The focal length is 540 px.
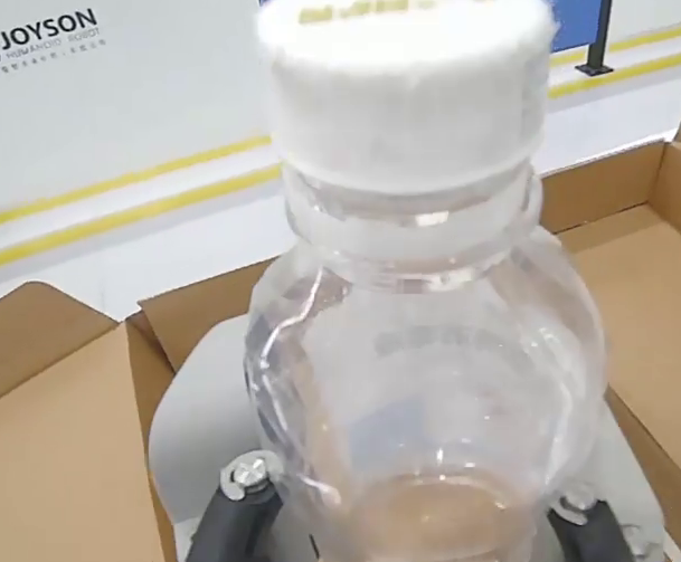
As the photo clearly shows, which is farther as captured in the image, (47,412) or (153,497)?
(47,412)

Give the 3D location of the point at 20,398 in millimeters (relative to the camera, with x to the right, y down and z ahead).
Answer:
(-212, 79, 382)

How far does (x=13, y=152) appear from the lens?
85.56 inches

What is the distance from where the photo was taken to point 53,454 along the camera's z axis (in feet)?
1.105

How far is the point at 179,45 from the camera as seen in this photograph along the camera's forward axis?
2132mm

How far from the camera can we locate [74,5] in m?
1.962

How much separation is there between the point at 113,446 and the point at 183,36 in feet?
6.793

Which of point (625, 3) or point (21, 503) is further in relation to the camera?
point (625, 3)

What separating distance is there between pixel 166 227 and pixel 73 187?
450 mm

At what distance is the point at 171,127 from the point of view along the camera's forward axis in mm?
2304

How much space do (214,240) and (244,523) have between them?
2013 millimetres

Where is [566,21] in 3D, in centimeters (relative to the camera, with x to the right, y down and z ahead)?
(106.9, -124.0, 258.4)

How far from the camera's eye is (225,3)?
209.4 cm

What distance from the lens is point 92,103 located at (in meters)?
2.163

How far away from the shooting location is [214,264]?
6.390 ft

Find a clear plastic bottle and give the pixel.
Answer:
[421,402]

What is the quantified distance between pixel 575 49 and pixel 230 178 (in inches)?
71.39
